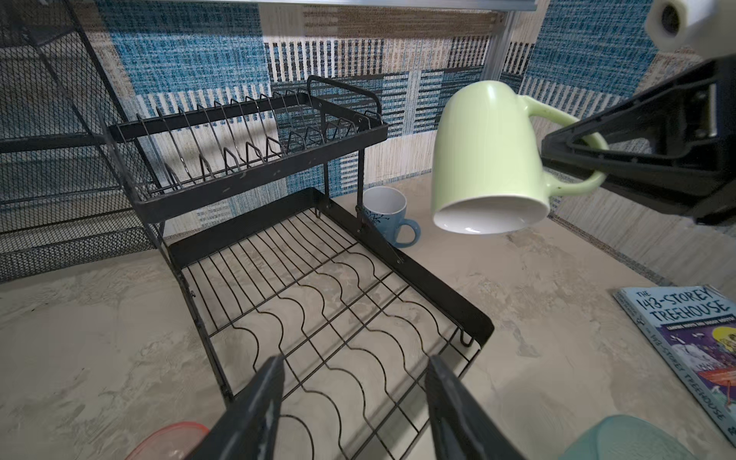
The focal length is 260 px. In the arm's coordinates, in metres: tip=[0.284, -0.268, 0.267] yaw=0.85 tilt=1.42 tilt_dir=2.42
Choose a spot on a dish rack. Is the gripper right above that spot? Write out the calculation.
Dish rack: pixel (437, 286)
Going straight down, the gripper lands: below the image
Error right in the image ≈ 0.129 m
Error up in the image ≈ 0.214 m
Image right, in the arm's axes = (cos(yaw), sin(yaw)) = (cos(0.85), sin(0.85)) = (0.660, 0.751)
Image up, in the arm's axes = (-sin(yaw), cos(yaw)) = (-0.751, 0.660)
Move = error right * image right + error up * image up = 0.129 * (0.660, 0.751) + 0.214 * (-0.751, 0.660) = (-0.076, 0.238) m
Target = tip + move = (0.284, -0.268) + (-0.076, 0.238) = (0.208, -0.030) m
Length of the move = sqrt((-0.076)^2 + 0.238^2) = 0.250 m
Lined up (within 0.02 m)? 0.250 >= 0.02, so no
